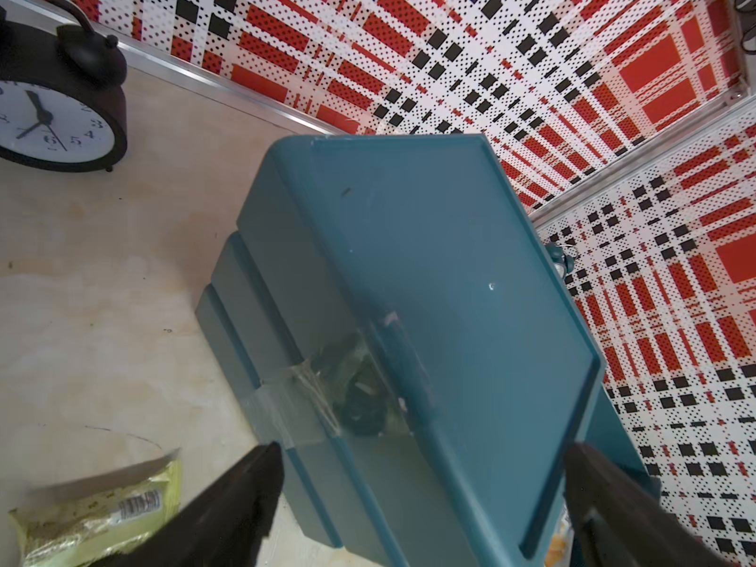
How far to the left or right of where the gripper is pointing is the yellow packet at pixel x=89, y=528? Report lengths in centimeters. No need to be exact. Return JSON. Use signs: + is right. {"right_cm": -19}
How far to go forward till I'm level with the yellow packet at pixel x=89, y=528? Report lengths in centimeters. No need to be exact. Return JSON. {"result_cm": 4}
